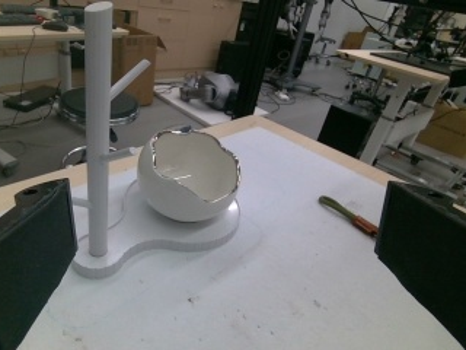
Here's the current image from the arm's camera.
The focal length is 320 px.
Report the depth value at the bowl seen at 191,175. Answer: 17.8 in
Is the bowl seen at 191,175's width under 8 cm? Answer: no
